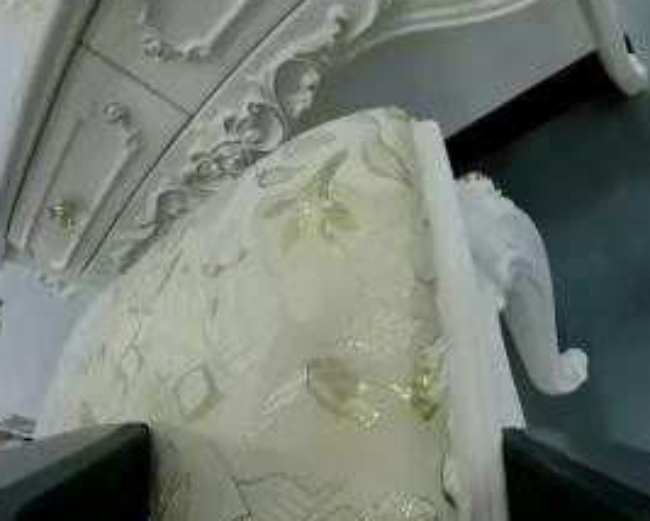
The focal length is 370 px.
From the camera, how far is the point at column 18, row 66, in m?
Roughly 0.596m.
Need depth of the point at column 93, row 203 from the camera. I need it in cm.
Roughly 38.5cm.
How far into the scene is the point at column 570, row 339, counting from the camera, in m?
Roughly 0.525m.
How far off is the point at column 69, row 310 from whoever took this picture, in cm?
Roughly 116.1cm.
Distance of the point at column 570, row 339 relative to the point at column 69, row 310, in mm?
Roughly 1450mm.
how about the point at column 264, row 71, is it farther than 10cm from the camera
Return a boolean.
True
